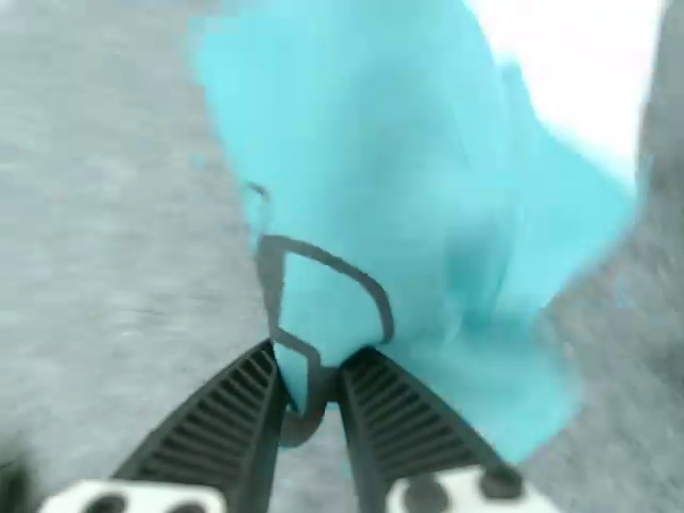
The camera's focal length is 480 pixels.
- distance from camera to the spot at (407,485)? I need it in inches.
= 3.0
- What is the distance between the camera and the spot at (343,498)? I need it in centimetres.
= 24.7
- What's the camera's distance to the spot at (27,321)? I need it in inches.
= 10.9
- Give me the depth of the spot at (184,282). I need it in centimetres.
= 27.0
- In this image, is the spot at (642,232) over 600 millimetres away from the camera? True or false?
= False.
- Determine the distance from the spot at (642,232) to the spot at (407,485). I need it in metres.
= 0.230
